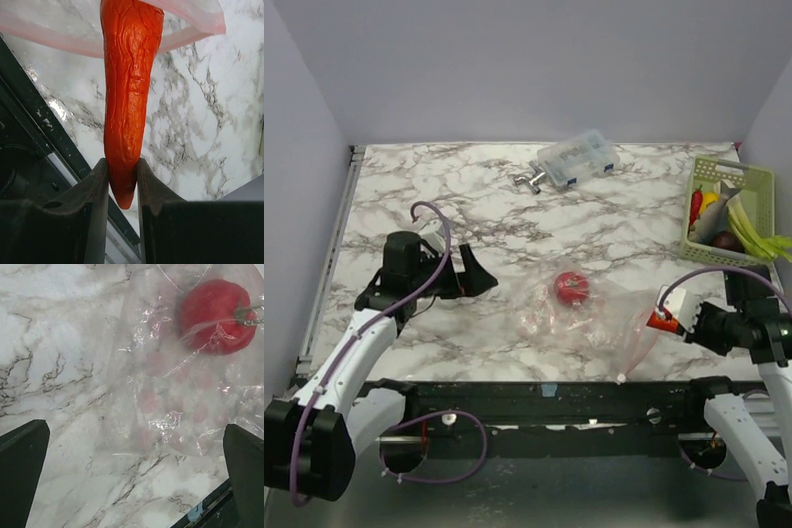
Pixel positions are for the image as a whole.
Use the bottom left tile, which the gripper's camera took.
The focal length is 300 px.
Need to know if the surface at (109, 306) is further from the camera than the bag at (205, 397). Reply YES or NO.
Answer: NO
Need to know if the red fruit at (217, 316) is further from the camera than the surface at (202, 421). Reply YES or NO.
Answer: NO
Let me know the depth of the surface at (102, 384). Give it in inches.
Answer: around 11.1 inches
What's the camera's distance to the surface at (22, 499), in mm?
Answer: around 121 millimetres
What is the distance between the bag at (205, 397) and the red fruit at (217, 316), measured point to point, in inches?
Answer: around 4.4 inches
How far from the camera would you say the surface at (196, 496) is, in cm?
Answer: around 36.1 centimetres
